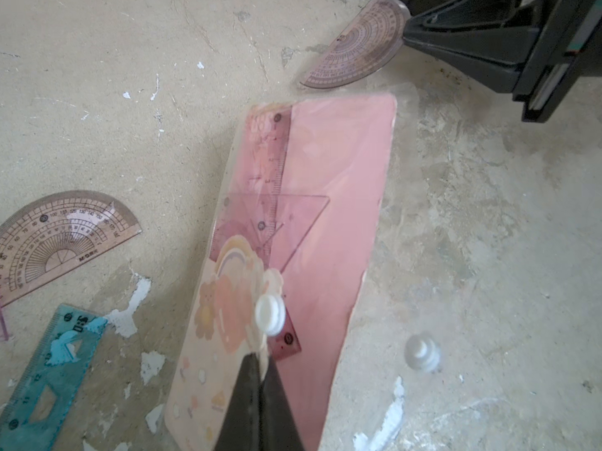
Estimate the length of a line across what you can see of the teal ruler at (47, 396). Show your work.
Physical span ≈ 3.1 cm
Endpoints: (18, 381), (69, 408)
Apparent span = sqrt((69 - 18)^2 + (408 - 381)^2) = 58 px
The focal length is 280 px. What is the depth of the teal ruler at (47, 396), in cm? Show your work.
Depth = focal length * physical span / apparent span = 280 * 3.1 / 58 = 15.0 cm
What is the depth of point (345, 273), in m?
0.101
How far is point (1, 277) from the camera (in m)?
0.168
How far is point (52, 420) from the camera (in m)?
0.142
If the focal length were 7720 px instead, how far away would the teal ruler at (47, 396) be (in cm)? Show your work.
Depth = focal length * physical span / apparent span = 7720 * 3.1 / 58 = 412.6 cm
